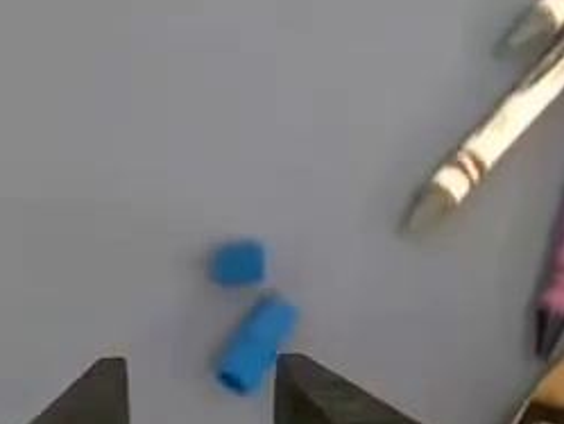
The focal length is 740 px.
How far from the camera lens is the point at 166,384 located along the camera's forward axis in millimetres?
168

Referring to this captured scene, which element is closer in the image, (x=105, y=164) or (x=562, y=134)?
(x=105, y=164)

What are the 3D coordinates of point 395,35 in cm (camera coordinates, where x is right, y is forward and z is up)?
(2.6, 19.6, 4.3)

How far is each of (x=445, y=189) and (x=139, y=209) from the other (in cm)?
7.3

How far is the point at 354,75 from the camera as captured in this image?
0.192 metres

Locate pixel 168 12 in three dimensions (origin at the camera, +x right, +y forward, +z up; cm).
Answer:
(-2.7, 17.8, 4.7)

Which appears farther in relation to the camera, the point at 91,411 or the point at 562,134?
the point at 562,134

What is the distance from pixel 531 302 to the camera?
201 millimetres

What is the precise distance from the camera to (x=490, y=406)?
19.4cm

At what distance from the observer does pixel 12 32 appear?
0.165 metres

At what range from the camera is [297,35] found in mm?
188

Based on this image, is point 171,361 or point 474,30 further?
point 474,30

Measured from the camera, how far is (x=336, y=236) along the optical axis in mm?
186

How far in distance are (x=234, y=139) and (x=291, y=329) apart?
0.047 metres

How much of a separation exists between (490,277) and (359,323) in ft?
0.120

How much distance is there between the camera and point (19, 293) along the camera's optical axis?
159mm

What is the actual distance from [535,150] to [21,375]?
140 millimetres

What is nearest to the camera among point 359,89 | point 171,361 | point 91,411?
point 91,411

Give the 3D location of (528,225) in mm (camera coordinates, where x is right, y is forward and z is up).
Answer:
(61, 203, -4)

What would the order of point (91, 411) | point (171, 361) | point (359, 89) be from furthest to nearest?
point (359, 89) → point (171, 361) → point (91, 411)

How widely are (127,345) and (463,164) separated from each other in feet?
0.299

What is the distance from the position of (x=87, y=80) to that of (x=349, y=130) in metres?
0.065

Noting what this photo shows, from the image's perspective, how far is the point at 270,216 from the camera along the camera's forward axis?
18.1cm
